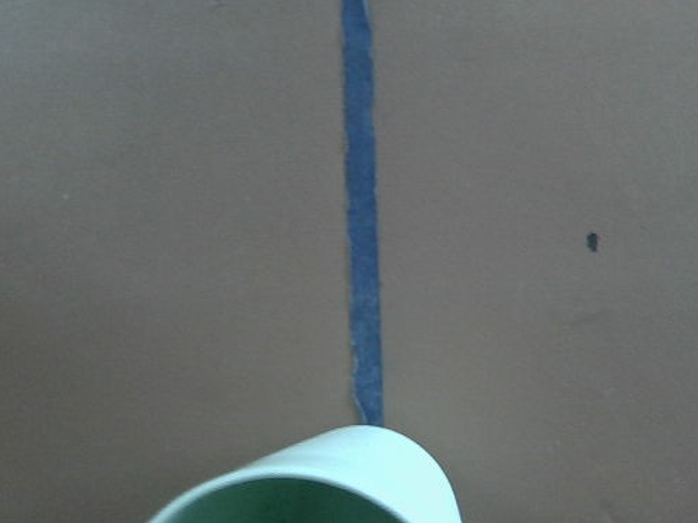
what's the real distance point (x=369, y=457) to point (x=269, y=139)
roughly 4.3 inches

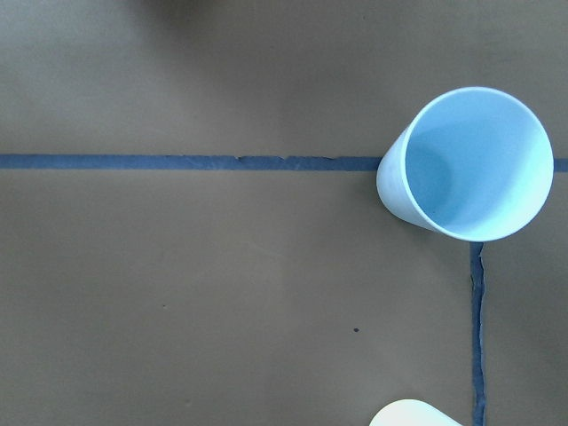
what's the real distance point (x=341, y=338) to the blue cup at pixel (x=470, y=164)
roughly 5.4 inches

